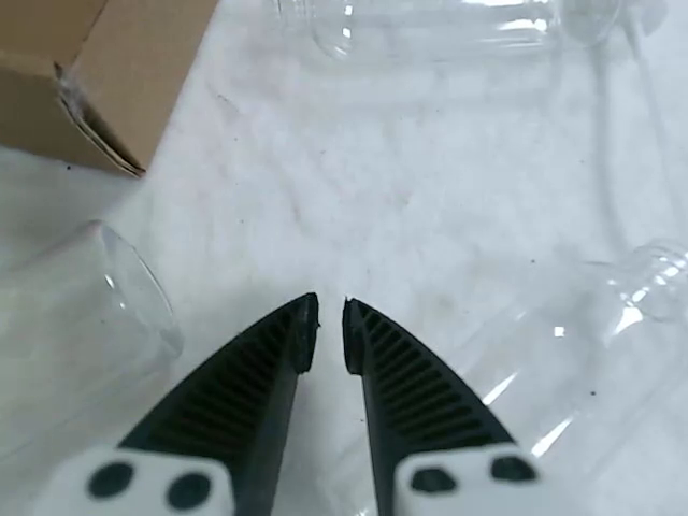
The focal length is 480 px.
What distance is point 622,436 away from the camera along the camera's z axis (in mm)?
178

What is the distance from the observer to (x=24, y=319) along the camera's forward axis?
0.545 feet

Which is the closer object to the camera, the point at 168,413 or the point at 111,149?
the point at 168,413

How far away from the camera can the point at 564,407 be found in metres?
0.18

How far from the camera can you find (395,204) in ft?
0.65

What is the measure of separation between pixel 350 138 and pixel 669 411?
16.1 cm

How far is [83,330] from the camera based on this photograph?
6.62 inches

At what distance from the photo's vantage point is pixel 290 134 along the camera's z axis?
203 mm

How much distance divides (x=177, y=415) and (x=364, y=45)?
0.598ft

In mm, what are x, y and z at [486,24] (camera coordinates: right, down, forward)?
(62, -109, 227)

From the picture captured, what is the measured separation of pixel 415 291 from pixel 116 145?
0.384ft

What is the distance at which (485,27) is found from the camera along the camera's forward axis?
227mm

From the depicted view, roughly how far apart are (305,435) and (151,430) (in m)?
0.09

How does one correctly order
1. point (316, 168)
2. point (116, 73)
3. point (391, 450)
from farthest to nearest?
1. point (316, 168)
2. point (116, 73)
3. point (391, 450)

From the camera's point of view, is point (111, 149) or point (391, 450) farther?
point (111, 149)

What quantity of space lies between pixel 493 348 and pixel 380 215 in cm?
6.8

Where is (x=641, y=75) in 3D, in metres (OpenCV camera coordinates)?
(0.133, -0.085, 0.225)

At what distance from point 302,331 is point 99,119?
0.288 ft

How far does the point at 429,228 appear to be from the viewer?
19.7 centimetres

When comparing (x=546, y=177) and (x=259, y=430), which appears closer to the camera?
(x=259, y=430)

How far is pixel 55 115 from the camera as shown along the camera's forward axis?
0.459 feet

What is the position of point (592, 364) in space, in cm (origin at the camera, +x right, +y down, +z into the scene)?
(9.1, 4.0, 18.5)

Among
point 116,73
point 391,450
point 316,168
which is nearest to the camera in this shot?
point 391,450
